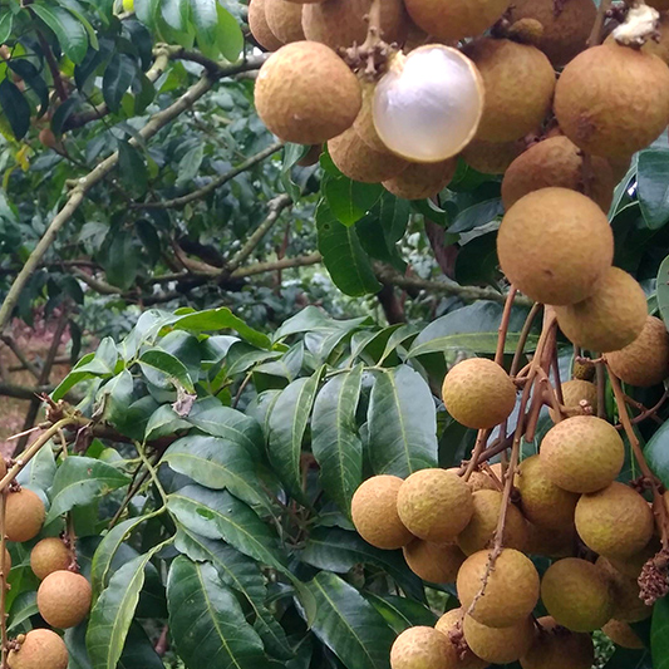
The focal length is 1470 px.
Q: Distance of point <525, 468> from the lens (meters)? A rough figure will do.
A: The camera is 0.44 m from point <525, 468>.
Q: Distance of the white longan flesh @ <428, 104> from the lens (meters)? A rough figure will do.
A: The camera is 0.32 m from the white longan flesh @ <428, 104>.
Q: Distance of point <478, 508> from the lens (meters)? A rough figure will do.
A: The camera is 0.44 m from point <478, 508>.
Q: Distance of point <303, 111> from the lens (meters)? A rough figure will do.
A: The camera is 0.33 m from point <303, 111>.
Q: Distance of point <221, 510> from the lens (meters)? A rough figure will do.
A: The camera is 0.57 m from point <221, 510>.
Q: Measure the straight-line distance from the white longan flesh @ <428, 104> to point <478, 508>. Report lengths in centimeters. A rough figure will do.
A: Somewhere around 17 cm.
